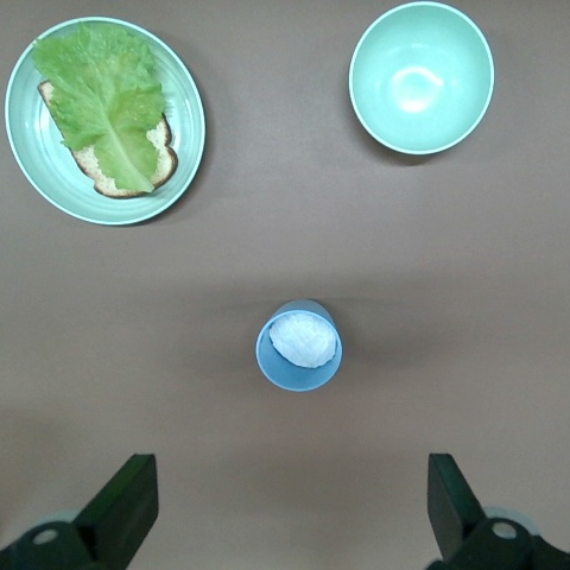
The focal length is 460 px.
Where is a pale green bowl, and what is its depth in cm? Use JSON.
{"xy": [420, 76], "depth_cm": 46.4}
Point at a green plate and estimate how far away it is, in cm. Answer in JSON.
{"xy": [46, 160], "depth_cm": 47.8}
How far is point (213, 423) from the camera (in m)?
0.548
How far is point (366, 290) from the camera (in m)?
0.518
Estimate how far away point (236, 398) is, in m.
0.542
